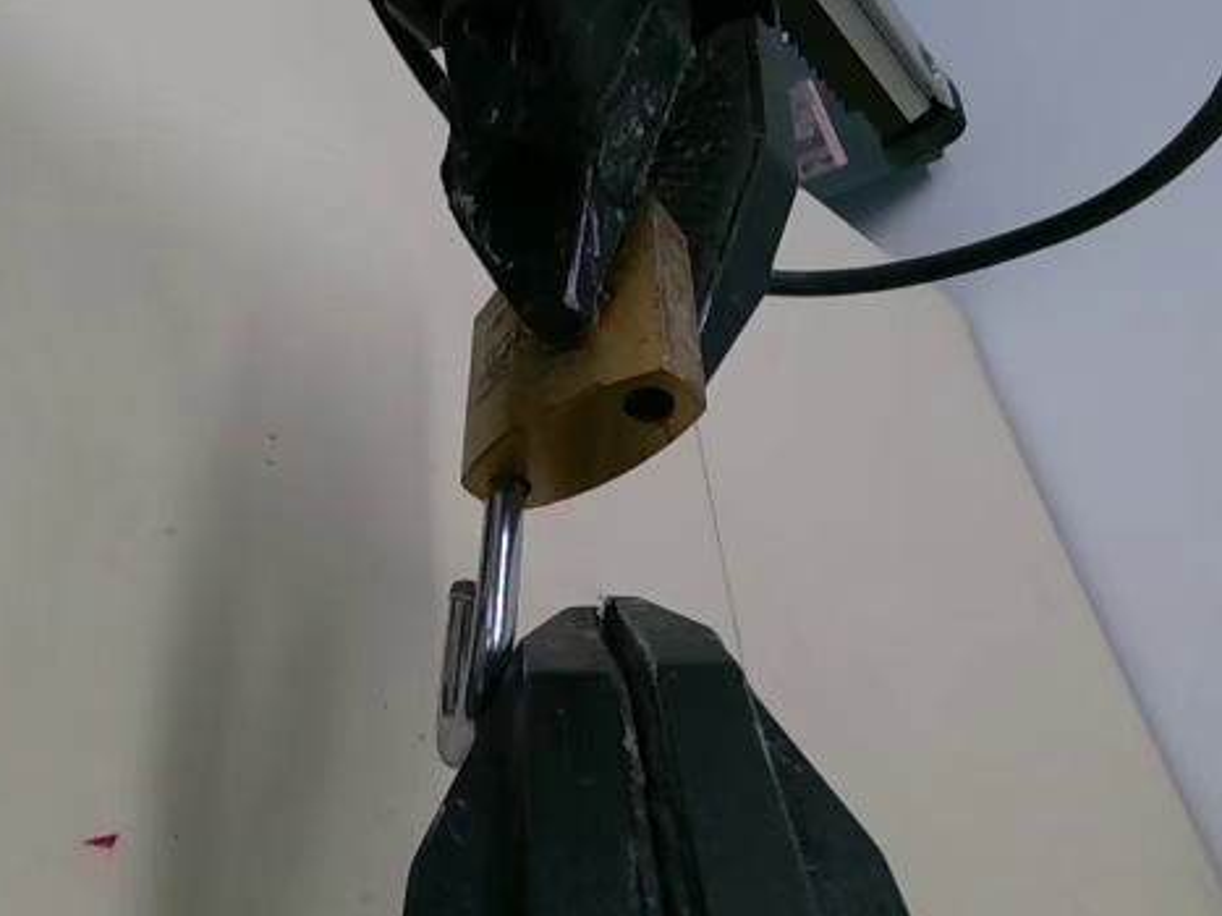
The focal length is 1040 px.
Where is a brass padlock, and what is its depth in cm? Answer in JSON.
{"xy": [569, 417], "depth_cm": 10.1}
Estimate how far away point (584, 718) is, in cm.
7.0
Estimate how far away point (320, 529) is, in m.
0.262
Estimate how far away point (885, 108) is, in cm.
14.9
